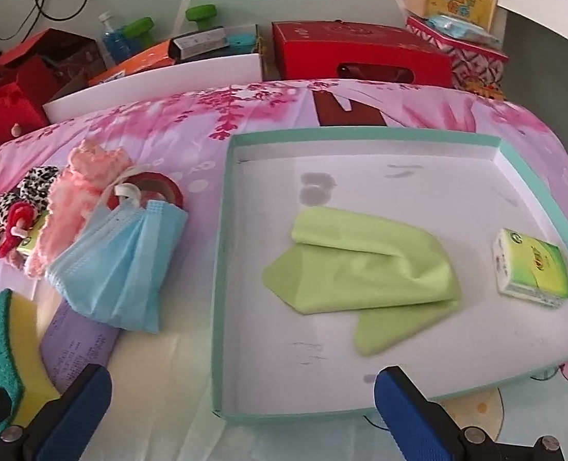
**Question:** Now determine: the spot at pixel (x=451, y=270) or the spot at pixel (x=42, y=426), which is farther from the camera?
**Answer:** the spot at pixel (x=451, y=270)

**Question:** Quick one: depth of the spot at pixel (x=327, y=235), in millimetres?
**Answer:** 208 mm

**Question:** Tell me the distance from the viewpoint to the spot at pixel (x=328, y=216). Report lengths in millimetres.
**Answer:** 225 mm

